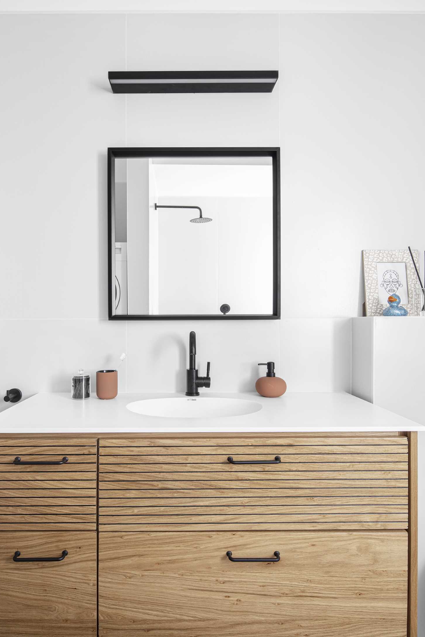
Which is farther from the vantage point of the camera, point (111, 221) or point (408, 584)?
point (111, 221)

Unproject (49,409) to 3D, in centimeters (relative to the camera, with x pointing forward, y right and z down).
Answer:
(137, -57, 32)

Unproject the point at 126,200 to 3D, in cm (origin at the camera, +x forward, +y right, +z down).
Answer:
(172, -37, -51)

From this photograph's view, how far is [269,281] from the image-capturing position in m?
1.73

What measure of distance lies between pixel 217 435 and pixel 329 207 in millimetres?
1123

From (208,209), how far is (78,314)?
72 centimetres

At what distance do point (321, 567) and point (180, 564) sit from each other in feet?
1.36

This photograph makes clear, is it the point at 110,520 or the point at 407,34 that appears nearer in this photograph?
the point at 110,520

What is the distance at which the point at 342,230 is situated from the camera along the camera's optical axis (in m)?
1.76

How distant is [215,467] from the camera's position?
116 centimetres

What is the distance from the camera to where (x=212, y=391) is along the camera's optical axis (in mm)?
1718

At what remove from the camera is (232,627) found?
1138mm

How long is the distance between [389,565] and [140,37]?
7.11ft

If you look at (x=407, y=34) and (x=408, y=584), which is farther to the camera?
(x=407, y=34)

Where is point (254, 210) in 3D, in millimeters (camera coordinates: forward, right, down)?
(1733, 180, -465)

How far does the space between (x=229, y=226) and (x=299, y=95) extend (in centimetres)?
63

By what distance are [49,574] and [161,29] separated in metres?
2.08

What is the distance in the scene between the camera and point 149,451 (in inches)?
45.4

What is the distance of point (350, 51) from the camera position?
1754 mm

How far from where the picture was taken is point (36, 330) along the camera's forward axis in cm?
169

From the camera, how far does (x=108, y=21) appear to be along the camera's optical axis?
1.71m
